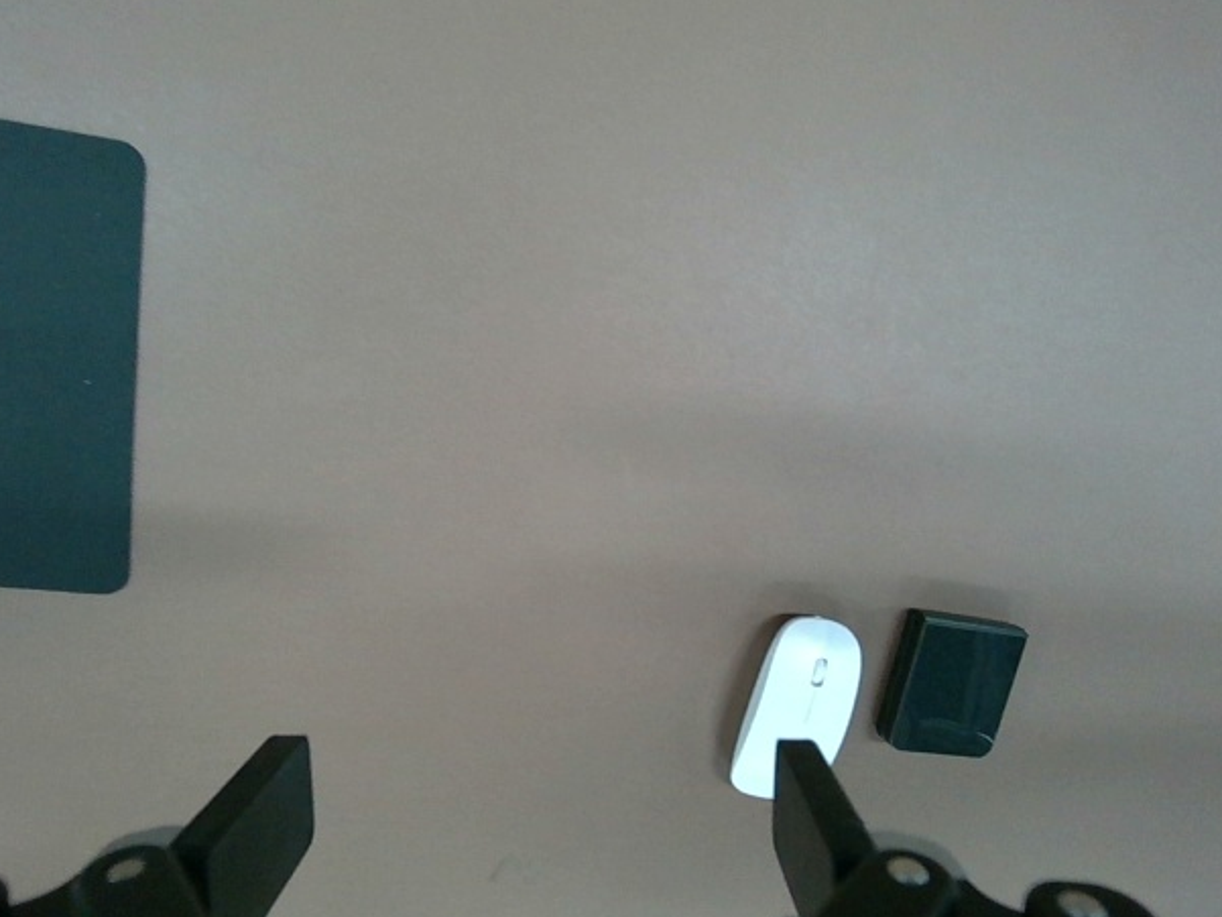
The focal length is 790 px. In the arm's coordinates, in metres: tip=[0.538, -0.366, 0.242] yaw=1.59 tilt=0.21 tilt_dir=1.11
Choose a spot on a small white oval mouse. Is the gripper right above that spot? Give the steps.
Small white oval mouse: pixel (810, 680)
Where the gripper would land: (483, 521)
Error right in the image ≈ 0.171 m
Error up in the image ≈ -0.094 m
Image right, in the arm's axes = (cos(yaw), sin(yaw)) = (cos(1.59), sin(1.59)) = (-0.019, 1.000)
Image up, in the arm's axes = (-sin(yaw), cos(yaw)) = (-1.000, -0.019)
Move = error right × image right + error up × image up = 0.171 × (-0.019, 1.000) + (-0.094) × (-1.000, -0.019) = (0.091, 0.173) m
Target = tip + move = (0.538, -0.366) + (0.091, 0.173) = (0.629, -0.193) m
Length of the move = √(0.091² + 0.173²) = 0.195 m
Lined up (within 0.02 m)? 0.195 ≥ 0.02, so no
